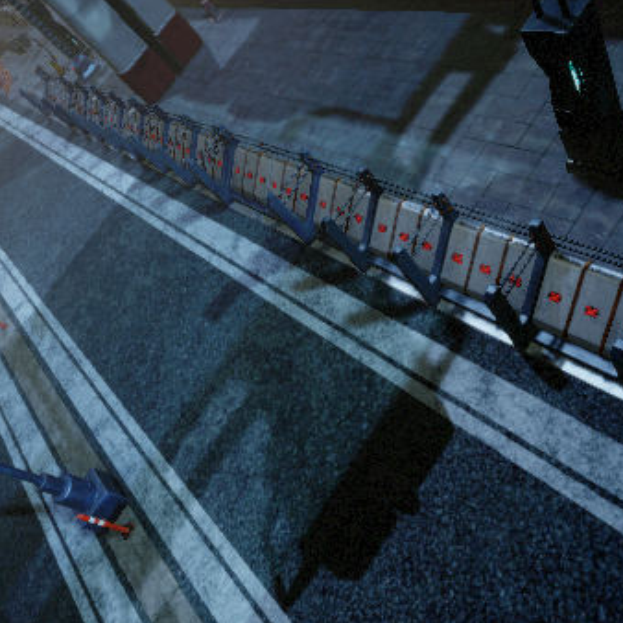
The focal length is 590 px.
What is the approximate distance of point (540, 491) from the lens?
6.50m

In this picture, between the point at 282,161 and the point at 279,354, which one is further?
the point at 282,161

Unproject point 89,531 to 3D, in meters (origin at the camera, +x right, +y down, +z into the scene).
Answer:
(-3.41, 3.26, 9.20)

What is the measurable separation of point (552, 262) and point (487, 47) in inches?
183

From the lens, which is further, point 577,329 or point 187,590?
point 187,590

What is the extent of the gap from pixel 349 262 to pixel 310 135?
3.13 meters

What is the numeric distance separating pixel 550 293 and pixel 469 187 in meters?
2.35

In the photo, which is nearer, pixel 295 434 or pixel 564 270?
pixel 564 270

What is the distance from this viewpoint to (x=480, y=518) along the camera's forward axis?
6663mm

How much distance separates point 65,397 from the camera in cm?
1090

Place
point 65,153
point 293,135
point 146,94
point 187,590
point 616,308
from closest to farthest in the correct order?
point 616,308 < point 187,590 < point 293,135 < point 146,94 < point 65,153

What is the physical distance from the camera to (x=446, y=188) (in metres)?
8.60

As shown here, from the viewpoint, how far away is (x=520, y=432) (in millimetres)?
6807

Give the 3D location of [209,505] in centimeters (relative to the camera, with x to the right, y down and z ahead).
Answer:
(-143, 253, 831)

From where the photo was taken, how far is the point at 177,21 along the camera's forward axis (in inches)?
536

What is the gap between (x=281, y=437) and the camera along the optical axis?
8207 mm

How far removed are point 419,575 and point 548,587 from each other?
3.94ft

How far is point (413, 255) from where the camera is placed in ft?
23.6

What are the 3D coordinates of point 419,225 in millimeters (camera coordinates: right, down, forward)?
(1346, -1150, 7736)

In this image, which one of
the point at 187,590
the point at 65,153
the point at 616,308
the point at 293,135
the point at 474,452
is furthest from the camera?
the point at 65,153

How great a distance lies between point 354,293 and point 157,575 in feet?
15.0

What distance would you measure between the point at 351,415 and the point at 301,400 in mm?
780

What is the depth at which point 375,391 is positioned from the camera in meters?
7.82
